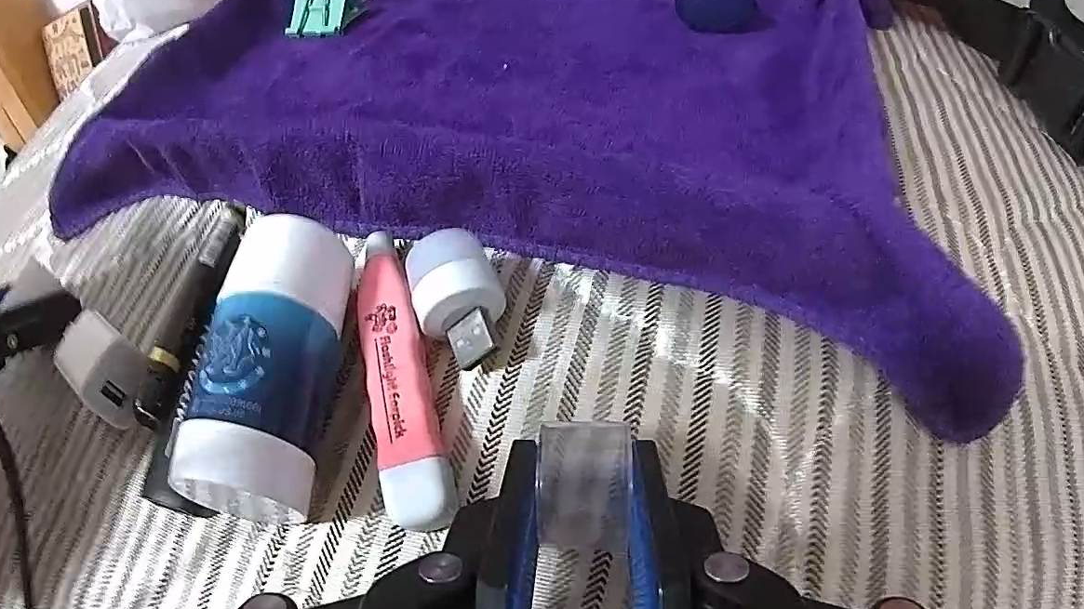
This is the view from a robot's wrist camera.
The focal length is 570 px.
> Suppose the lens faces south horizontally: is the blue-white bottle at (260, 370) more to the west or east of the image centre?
east
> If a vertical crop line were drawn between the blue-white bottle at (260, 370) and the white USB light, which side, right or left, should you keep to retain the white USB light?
right
